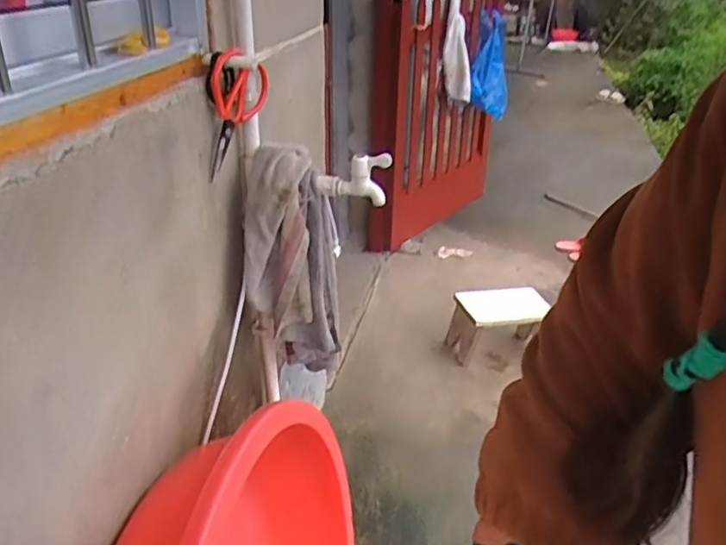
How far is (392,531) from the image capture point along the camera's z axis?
1.438 meters

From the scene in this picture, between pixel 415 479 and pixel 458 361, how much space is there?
620 millimetres

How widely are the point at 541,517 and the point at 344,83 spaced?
2187mm

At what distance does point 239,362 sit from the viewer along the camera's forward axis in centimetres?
116.5

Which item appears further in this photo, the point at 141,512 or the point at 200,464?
the point at 200,464

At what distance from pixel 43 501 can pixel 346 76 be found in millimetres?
2016

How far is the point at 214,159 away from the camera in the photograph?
92.7cm

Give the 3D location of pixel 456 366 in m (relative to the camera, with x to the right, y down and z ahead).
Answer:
(0.319, 0.319, 2.114)

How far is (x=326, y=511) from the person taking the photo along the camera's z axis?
1.101 metres

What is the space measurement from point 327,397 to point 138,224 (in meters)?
1.180

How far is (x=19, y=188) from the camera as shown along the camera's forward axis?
0.543 metres

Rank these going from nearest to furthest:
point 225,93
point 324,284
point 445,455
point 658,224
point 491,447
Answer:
point 658,224
point 491,447
point 225,93
point 324,284
point 445,455

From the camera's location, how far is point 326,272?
3.555 ft

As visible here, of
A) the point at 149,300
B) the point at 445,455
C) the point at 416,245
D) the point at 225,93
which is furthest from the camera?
the point at 416,245

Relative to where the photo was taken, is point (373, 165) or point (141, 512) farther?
point (373, 165)

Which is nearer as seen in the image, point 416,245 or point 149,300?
point 149,300

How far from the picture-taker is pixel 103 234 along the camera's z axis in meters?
0.707

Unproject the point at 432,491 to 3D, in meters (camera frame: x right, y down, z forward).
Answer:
(0.171, 0.538, 1.525)

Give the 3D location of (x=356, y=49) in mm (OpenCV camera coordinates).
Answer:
(-27, -914, 2540)

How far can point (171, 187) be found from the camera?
32.02 inches

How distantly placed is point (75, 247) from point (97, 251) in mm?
43

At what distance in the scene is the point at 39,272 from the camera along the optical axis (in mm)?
599

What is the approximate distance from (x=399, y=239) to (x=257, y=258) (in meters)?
1.966
